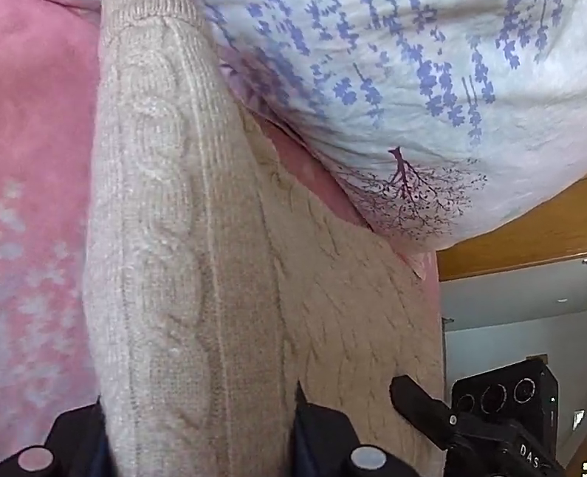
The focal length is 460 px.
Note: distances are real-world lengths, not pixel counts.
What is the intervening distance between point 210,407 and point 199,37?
9.4 centimetres

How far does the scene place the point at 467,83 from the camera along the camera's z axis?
21.6 centimetres

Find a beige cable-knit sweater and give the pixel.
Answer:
[177, 239]

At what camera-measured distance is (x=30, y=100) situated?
0.409 ft

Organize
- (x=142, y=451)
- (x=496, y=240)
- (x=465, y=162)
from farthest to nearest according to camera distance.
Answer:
(x=496, y=240) > (x=465, y=162) > (x=142, y=451)

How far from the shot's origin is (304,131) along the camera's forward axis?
0.821ft

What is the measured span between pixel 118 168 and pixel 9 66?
0.08 m

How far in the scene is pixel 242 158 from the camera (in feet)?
0.33

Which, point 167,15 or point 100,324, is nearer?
point 100,324

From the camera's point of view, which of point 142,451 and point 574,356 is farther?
point 574,356

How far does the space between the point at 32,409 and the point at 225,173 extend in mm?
86

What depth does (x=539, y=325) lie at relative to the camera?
4.43 m

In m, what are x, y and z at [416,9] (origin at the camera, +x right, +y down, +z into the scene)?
(0.056, -0.096, 0.171)

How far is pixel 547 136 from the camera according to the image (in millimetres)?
272

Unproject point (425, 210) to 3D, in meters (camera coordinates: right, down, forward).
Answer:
(0.098, -0.021, 0.324)

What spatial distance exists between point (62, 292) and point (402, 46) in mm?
174

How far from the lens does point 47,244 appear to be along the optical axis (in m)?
0.12

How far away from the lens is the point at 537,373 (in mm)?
263
